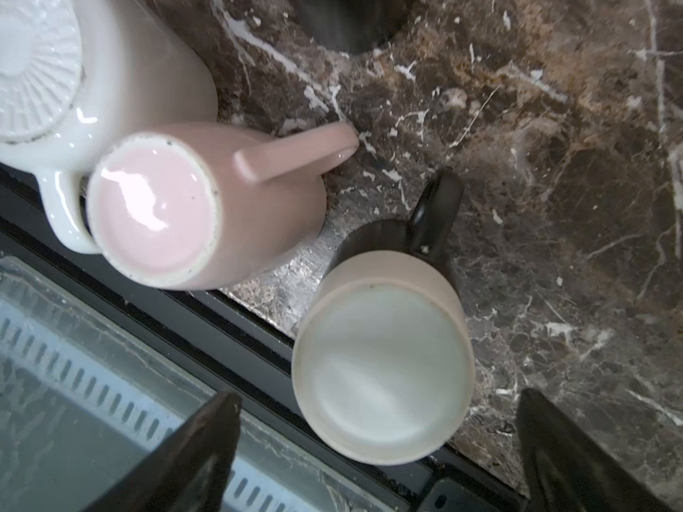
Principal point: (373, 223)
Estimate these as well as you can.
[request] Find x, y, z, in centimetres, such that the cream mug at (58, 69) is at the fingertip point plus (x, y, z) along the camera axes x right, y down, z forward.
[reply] (-12.7, -11.0, 3.3)
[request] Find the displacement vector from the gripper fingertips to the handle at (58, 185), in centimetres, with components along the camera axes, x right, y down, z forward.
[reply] (-14.2, -6.8, 4.8)
